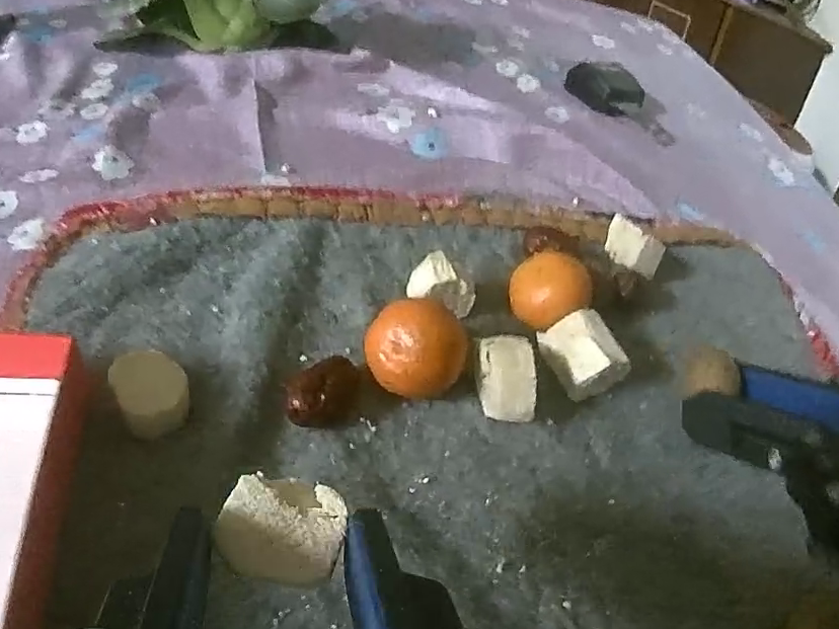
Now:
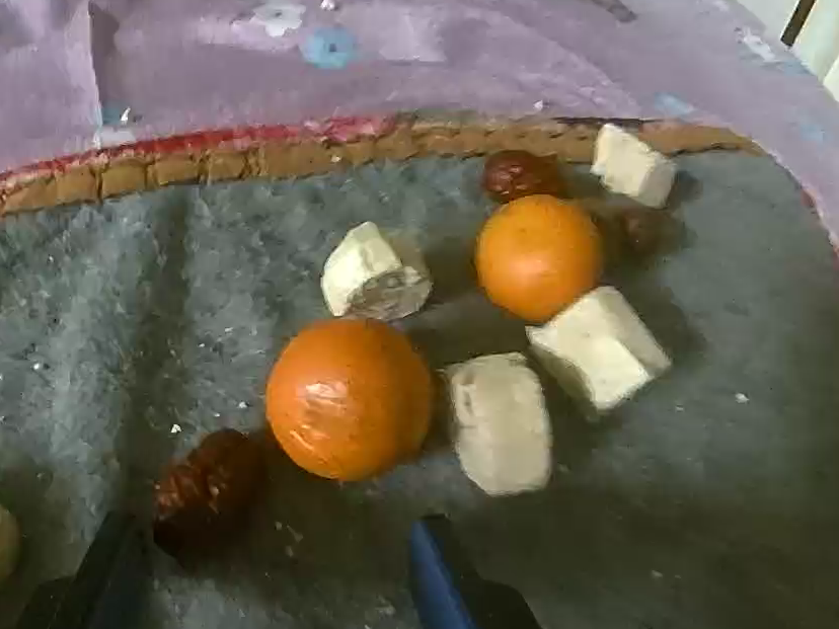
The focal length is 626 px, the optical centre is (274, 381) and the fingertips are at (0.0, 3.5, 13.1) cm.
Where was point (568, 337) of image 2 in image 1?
[560, 337]
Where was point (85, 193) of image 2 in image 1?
[256, 212]
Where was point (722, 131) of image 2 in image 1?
[720, 232]
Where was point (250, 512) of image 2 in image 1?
[345, 408]
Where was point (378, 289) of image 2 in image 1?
[441, 293]
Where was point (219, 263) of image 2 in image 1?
[341, 269]
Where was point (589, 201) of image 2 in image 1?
[594, 264]
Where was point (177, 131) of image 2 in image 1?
[320, 184]
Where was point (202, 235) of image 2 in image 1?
[332, 251]
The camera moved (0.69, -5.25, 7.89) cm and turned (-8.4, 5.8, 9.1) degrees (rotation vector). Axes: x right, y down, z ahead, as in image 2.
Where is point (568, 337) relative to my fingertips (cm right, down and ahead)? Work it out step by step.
Match in image 1: (560, 337)
Lens distortion: large, but it mostly cancels out here
With the camera's turn undone = (560, 337) rotated by (8.4, -5.8, -9.1) degrees = (476, 207)
Parallax in y = 207 − 337 = -130 px
Pixels from centre = 207 − 381 = -174 px
Depth = (focal length × move down − pixels from centre × move ahead) / parallax = (626 × (-5.25) − (-174) × 7.89) / (-130) = (-3286.5 − (-1372.86)) / (-130) = -1913.64 / (-130) = 14.7 cm
Right of the camera ≈ 7.5 cm
Down from the camera ≈ -1.1 cm
Offset = (right, down, depth) − fingertips = (7.5, -1.1, 14.7) − (0.0, 3.5, 13.1) = (7.5, -4.6, 1.6) cm
Is that point where the fingertips would close? no
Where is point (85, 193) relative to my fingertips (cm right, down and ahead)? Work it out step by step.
Match in image 1: (256, 212)
Lens distortion: too large to triangulate
Depth by eye ≈ 17.3 cm
Right of the camera ≈ -5.6 cm
Down from the camera ≈ -5.5 cm
Offset = (right, down, depth) − fingertips = (-5.6, -5.5, 17.3) − (0.0, 3.5, 13.1) = (-5.6, -9.0, 4.2) cm
Is that point where the fingertips would close? no
